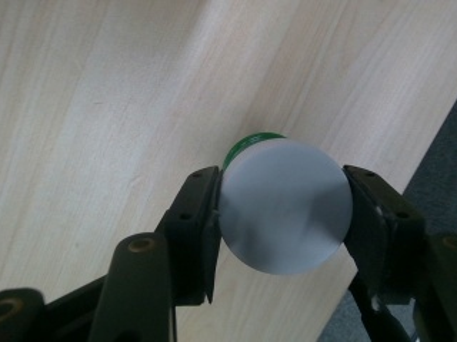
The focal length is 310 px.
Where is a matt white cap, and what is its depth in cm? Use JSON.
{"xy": [284, 214], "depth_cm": 9.1}
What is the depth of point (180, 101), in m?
0.161
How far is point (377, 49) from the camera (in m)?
0.169
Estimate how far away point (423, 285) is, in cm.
7.0
